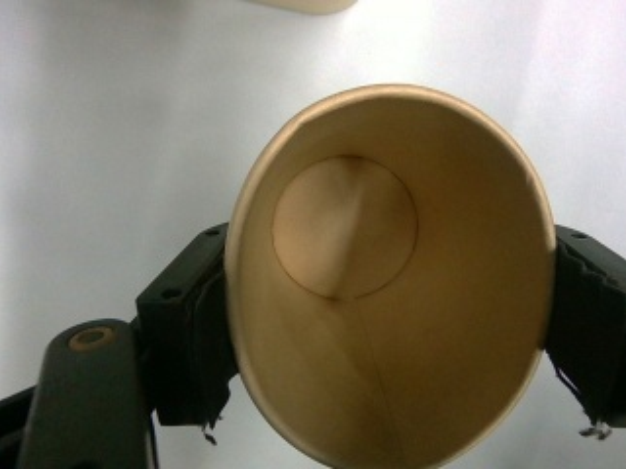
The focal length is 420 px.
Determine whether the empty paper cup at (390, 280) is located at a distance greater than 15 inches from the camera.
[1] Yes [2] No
2
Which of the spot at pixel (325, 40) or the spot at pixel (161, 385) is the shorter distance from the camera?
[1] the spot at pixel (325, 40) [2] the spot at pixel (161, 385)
2
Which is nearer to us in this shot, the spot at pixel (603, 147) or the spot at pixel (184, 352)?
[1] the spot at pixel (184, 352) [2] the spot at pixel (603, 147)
1
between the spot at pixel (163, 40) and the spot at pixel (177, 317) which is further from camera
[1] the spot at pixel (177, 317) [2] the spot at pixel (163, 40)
2
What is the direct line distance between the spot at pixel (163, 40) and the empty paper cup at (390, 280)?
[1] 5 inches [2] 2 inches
1
